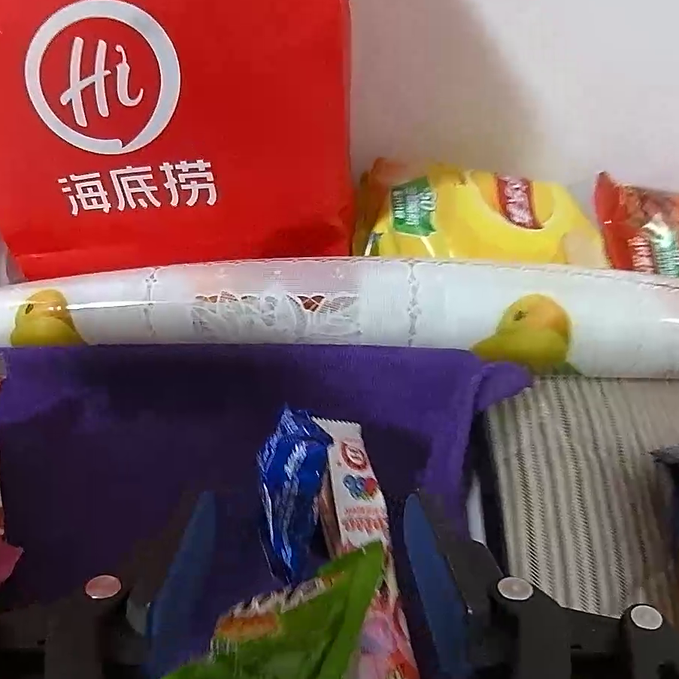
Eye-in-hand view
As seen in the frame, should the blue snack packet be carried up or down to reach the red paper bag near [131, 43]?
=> up
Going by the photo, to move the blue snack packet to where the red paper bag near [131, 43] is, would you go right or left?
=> left
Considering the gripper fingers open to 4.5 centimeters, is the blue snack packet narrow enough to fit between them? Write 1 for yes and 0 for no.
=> 1
